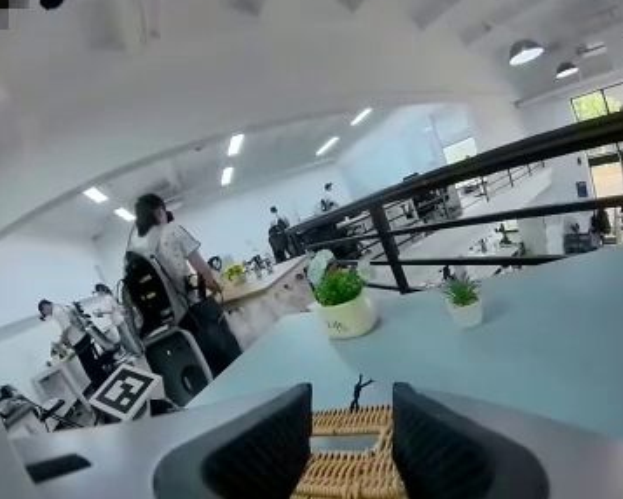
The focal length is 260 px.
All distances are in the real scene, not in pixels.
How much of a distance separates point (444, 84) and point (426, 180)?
14.322 ft

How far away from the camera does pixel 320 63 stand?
293.7 centimetres

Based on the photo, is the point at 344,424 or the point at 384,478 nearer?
the point at 384,478

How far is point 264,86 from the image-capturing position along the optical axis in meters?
2.659

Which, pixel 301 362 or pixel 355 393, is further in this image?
pixel 301 362

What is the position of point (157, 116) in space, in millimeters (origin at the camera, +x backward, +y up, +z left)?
(-2237, 1250, 1482)

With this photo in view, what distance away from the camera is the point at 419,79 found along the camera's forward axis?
3.642 meters

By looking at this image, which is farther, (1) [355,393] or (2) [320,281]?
(2) [320,281]

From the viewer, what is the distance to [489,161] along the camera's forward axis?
0.725 meters

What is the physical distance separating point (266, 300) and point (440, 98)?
457.0cm

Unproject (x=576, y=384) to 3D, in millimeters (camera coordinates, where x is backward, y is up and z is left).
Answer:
(-175, -147, -278)

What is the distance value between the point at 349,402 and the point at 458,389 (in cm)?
15.5

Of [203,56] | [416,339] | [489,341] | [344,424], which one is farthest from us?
[203,56]

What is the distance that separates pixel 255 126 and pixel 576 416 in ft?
9.964

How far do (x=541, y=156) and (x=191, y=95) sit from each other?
287.8cm

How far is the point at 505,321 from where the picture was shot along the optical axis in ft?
1.097

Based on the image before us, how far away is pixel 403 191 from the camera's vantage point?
3.749ft

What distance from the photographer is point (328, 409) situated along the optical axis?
0.351 m

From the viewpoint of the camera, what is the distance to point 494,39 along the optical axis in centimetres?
338.5

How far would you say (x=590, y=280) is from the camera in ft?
0.967

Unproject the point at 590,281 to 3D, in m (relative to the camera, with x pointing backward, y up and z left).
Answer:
(-0.292, -0.052, -0.463)

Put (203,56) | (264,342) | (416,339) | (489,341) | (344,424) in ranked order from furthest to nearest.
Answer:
(203,56) → (264,342) → (416,339) → (489,341) → (344,424)

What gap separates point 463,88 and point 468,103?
33.5cm
